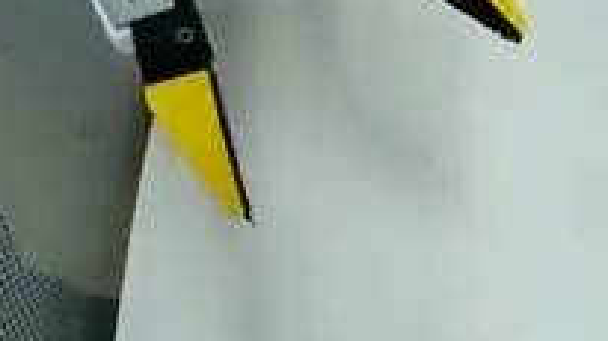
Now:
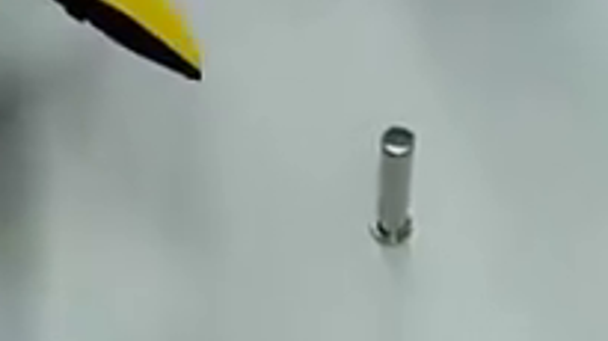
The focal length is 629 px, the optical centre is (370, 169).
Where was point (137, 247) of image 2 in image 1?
[416, 214]
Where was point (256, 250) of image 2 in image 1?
[532, 240]
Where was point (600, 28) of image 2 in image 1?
out of view
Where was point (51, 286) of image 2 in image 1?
[322, 239]
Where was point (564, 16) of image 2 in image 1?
out of view
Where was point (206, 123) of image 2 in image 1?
[489, 91]
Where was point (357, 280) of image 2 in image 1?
out of view
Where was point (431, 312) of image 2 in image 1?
out of view
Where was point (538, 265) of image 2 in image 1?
out of view
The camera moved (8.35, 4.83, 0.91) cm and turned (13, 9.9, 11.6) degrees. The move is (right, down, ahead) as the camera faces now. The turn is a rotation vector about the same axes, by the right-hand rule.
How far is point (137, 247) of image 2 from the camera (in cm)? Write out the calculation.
In image 1: (416, 214)
Lens distortion: too large to triangulate
Depth ~ 25.6 cm
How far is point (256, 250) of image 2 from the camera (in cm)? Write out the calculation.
In image 1: (532, 240)
Lens distortion: small
Without the rotation = (532, 240) rotated by (-13, -9.9, -11.6) degrees = (451, 361)
Shift in x = 451 - 256 = 195 px
Pixels from centre = 451 - 370 = 81 px
Depth = (focal length * move right - pixels from centre * move ahead) / shift = (629 * 8.35 - 81 * 0.91) / 195 = (5252.15 - 73.71) / 195 = 5178.44 / 195 = 26.6 cm
